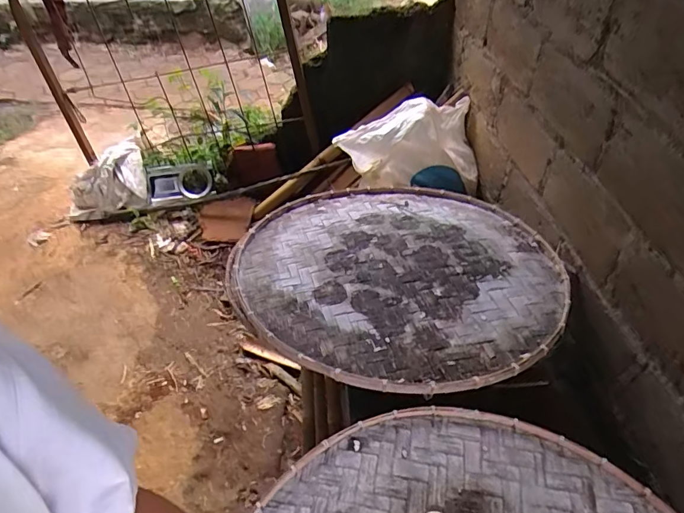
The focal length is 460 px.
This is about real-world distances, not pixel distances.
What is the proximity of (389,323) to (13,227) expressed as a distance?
1.77 m

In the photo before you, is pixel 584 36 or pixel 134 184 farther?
pixel 134 184

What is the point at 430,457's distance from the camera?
718 millimetres

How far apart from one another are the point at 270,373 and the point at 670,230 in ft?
3.71

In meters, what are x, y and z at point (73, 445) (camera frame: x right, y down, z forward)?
(-0.146, 0.103, 0.243)

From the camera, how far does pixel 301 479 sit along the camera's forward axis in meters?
0.69

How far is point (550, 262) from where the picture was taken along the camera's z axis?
1.04 meters

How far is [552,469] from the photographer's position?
2.325 feet

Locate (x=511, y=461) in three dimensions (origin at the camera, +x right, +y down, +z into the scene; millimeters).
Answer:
(257, 313, 719)

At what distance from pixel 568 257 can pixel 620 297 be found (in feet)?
0.57

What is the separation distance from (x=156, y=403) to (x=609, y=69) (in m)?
1.45

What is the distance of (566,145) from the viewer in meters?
1.05

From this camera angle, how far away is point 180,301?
1680mm

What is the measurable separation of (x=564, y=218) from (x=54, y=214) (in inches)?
75.59

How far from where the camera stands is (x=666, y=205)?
2.643 feet

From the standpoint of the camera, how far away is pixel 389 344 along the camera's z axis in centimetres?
84.7

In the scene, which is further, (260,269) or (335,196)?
(335,196)

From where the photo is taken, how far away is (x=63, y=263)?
5.684 feet

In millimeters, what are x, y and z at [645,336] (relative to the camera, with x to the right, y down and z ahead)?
(565, 149, 892)

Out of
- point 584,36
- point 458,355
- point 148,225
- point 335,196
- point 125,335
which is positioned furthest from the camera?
point 148,225

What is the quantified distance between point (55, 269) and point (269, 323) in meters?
1.31

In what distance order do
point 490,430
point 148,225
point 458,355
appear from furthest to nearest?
1. point 148,225
2. point 458,355
3. point 490,430

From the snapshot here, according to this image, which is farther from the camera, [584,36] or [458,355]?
[584,36]
